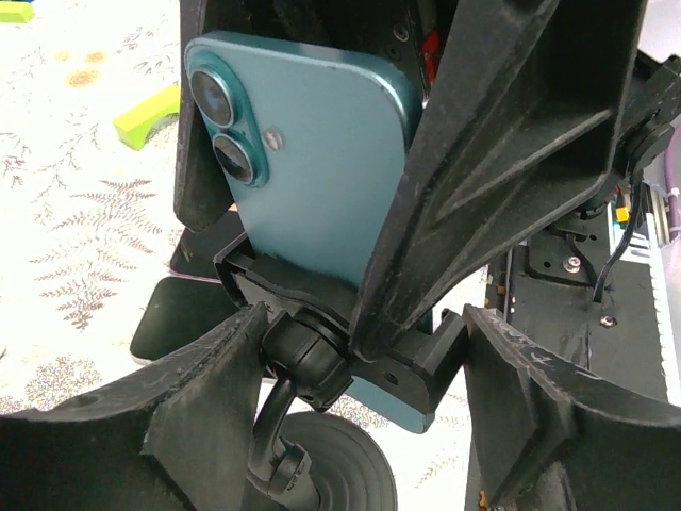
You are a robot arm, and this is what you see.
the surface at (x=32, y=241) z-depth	0.409 m
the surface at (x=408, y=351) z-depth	0.120 m
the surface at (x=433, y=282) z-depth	0.108 m
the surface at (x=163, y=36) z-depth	0.585 m
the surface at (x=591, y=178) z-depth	0.111 m
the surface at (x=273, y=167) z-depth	0.121 m
